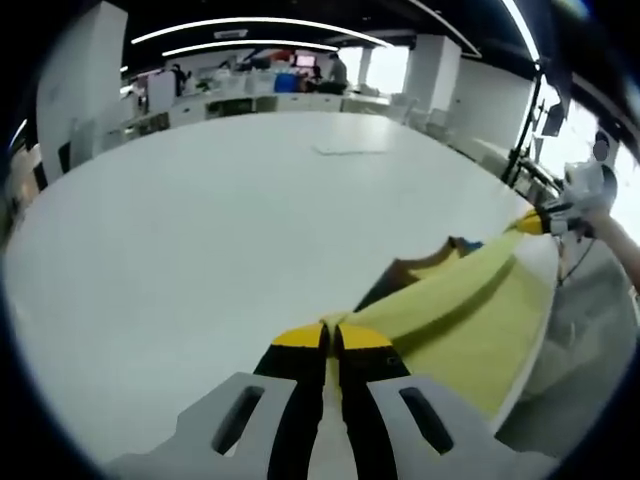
[request] How far into the scene is the surface at (379, 127), counting from the camera?
A) 33.8 inches
B) 70.1 inches
[reply] A) 33.8 inches
[request] I want to know how far the surface at (234, 362) is from the camera.
A) 5.4 inches
B) 11.6 inches
[reply] A) 5.4 inches
[request] Which of the two, the surface at (431, 293) or the surface at (420, 247), is further from the camera?
A) the surface at (420, 247)
B) the surface at (431, 293)
[reply] A) the surface at (420, 247)
[request] Of the surface at (506, 205) and the surface at (191, 164), which lies nearer to the camera?
A) the surface at (191, 164)
B) the surface at (506, 205)
[reply] A) the surface at (191, 164)
[request] what depth is the surface at (408, 100) at
A) 124.9 inches
B) 83.0 inches
C) 188.0 inches
D) 282.9 inches
[reply] B) 83.0 inches
[request] How far apart are the surface at (191, 164) and the surface at (506, 205) in real space, point to point?
A) 17.1 inches
B) 33.4 inches
[reply] B) 33.4 inches
[request] Can you measure the surface at (420, 247) to the surface at (431, 293)?
A) 2.3 inches
B) 4.7 inches
C) 1.1 inches
D) 0.5 inches
[reply] B) 4.7 inches
